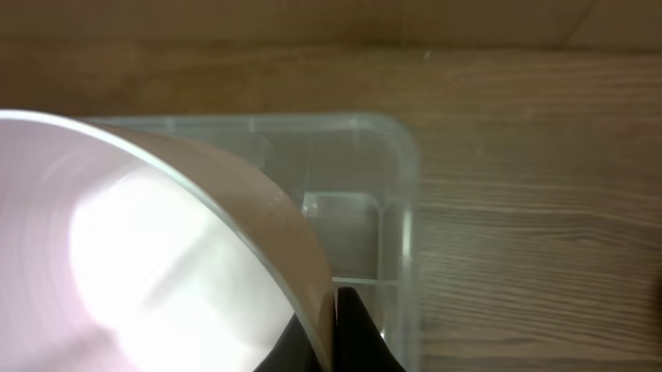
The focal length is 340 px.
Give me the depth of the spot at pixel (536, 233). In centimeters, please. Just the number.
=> 27.3
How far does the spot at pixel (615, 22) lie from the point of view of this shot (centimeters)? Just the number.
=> 26.8
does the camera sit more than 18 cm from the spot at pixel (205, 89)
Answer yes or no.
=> yes
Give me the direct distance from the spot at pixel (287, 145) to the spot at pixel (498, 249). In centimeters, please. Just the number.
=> 20.9
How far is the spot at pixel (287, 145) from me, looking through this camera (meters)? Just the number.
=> 0.328
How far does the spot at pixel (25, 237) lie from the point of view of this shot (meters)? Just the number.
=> 0.106
